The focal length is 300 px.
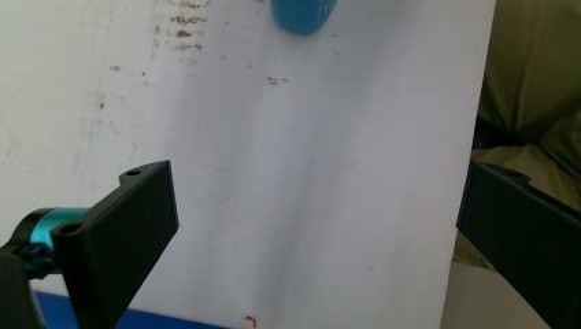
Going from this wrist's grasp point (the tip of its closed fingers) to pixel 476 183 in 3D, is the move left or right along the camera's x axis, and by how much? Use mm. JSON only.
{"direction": "right", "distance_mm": 47}

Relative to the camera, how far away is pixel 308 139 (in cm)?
23.3

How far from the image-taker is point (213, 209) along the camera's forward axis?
233mm

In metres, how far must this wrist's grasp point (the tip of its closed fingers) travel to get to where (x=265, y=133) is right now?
0.127

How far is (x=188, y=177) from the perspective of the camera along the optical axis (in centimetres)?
23.3

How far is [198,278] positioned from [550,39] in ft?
1.501

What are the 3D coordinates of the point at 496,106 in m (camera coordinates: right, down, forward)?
(0.278, -0.078, 0.398)

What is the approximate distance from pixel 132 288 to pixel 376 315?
0.685 feet

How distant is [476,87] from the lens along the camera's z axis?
9.15 inches

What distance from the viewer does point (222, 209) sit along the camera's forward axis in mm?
233

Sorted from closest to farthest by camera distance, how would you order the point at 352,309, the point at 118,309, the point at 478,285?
the point at 118,309
the point at 352,309
the point at 478,285

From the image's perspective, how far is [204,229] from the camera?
0.233 metres

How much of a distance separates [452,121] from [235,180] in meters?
0.177

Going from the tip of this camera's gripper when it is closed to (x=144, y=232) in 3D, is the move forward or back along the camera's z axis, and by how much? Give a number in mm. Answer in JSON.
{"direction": "back", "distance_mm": 34}

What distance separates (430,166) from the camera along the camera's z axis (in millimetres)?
232

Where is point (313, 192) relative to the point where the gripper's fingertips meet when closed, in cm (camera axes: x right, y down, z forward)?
(0.8, 1.5, 11.9)

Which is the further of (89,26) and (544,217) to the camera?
(89,26)

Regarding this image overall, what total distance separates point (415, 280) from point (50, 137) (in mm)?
310

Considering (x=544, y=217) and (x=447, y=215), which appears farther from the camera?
(x=447, y=215)

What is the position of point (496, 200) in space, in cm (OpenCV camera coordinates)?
(5.7, 1.0, 8.2)

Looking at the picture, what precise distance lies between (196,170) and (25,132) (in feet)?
0.464

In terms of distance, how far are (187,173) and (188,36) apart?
0.109 metres

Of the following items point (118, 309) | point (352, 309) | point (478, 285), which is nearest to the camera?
point (118, 309)

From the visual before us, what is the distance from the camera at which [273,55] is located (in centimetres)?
23.4

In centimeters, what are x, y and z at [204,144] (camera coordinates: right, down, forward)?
(-6.7, -1.5, 23.4)

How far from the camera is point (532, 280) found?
72 mm

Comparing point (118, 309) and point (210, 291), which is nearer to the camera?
point (118, 309)
